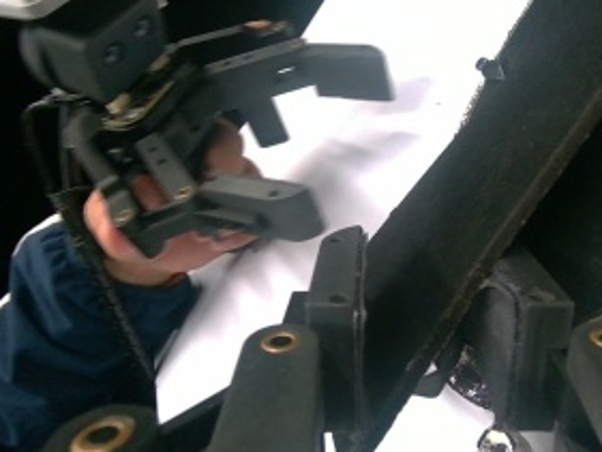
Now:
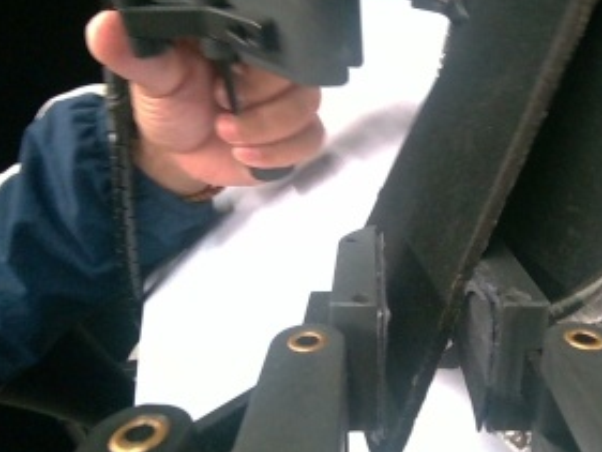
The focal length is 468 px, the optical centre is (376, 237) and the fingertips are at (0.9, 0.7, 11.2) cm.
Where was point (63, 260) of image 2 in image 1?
[65, 369]
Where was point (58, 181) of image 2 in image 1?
[45, 304]
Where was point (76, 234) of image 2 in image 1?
[72, 345]
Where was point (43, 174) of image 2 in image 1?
[31, 300]
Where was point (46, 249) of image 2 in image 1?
[48, 364]
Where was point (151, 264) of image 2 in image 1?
[152, 347]
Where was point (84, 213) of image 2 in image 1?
[75, 325]
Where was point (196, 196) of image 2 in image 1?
[170, 278]
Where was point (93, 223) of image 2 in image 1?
[86, 332]
